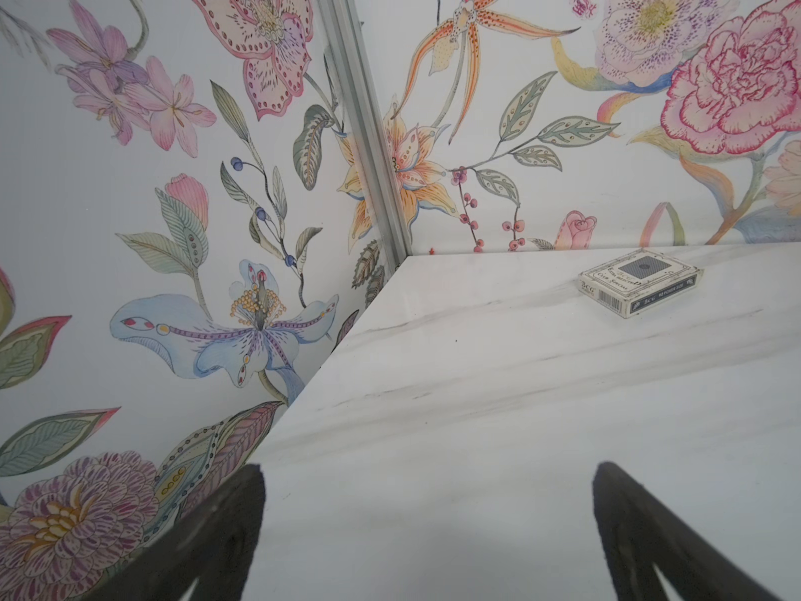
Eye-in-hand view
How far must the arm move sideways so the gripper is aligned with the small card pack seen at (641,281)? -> right by 20.6 centimeters
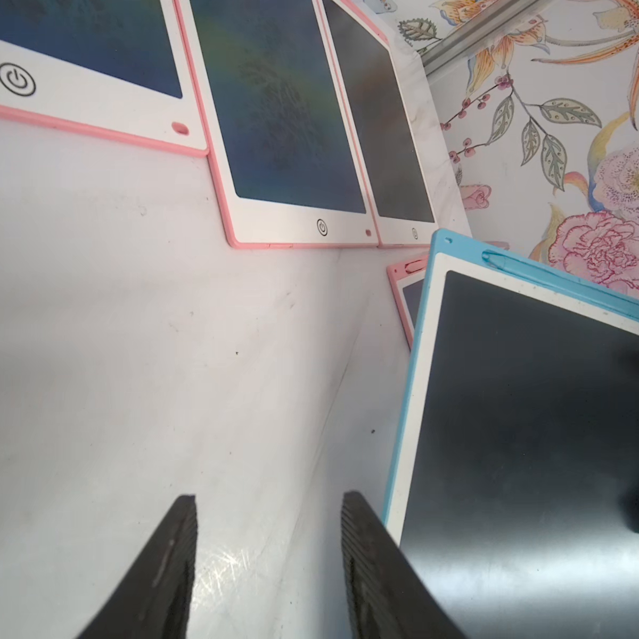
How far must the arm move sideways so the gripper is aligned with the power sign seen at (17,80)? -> left by 10.2 centimeters
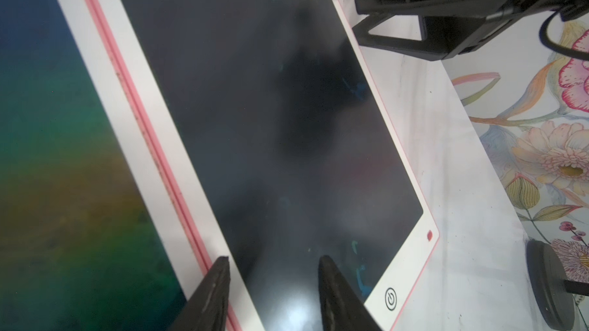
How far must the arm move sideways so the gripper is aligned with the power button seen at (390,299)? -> right by 8.3 centimeters
